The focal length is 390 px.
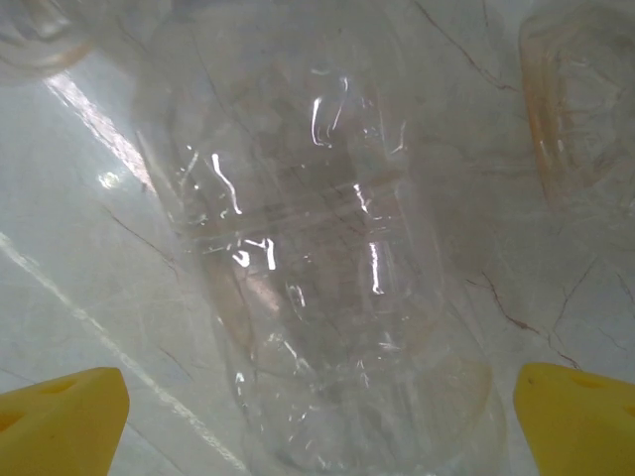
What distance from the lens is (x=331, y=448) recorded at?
147 mm

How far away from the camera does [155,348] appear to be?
13.7 centimetres

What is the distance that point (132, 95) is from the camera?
10.7 centimetres

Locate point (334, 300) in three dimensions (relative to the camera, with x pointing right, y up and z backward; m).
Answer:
(0.007, -0.020, -0.125)

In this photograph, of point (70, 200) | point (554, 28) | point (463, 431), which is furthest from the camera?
point (463, 431)

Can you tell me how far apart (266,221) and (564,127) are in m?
0.085

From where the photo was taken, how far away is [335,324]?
0.420 feet

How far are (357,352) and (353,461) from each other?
0.166 feet

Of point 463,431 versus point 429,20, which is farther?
point 463,431

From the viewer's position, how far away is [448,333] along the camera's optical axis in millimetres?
127

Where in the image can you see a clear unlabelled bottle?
(317,269)

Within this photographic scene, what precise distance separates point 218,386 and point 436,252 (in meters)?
0.090

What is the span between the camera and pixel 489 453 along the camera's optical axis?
143mm

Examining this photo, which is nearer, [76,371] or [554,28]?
[554,28]

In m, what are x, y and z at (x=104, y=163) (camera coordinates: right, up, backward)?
(-0.061, 0.023, -0.114)

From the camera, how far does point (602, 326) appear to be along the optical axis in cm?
12.2

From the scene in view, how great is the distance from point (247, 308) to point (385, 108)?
0.075 meters

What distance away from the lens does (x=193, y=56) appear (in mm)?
102
